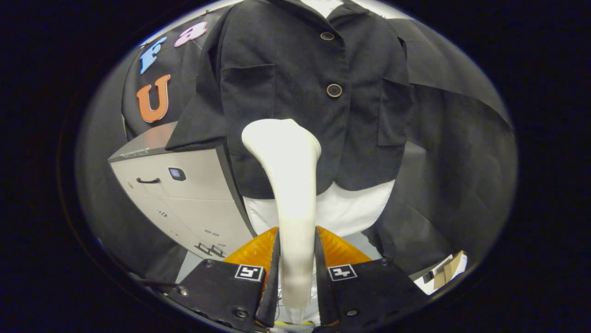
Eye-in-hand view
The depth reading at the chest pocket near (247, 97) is 19.4 centimeters.
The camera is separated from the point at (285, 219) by 12.0 centimeters.
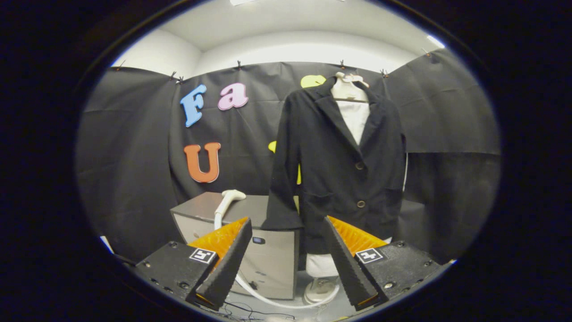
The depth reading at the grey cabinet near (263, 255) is 45.1 centimeters.
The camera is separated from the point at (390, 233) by 40.7 centimeters.
